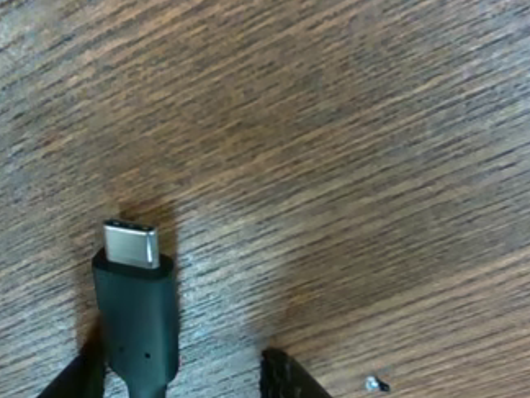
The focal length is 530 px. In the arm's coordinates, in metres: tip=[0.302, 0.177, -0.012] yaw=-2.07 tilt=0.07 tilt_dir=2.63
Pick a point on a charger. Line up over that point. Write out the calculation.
Charger: pixel (136, 312)
Where the gripper would land: (185, 376)
Error right in the picture ≈ -0.008 m
Error up in the picture ≈ 0.019 m
Picture right, in the arm's axes = (cos(yaw), sin(yaw)) = (cos(-2.07), sin(-2.07)) = (-0.479, -0.878)
Picture up, in the arm's axes = (-sin(yaw), cos(yaw)) = (0.878, -0.479)
Move = error right * picture right + error up * picture up = -0.008 * (-0.479, -0.878) + 0.019 * (0.878, -0.479) = (0.021, -0.002) m
Target = tip + move = (0.302, 0.177) + (0.021, -0.002) = (0.323, 0.175) m
Distance to move = sqrt(0.021^2 + (-0.002)^2) = 0.021 m
Already lined up (within 0.02 m)? 0.021 >= 0.02, so no
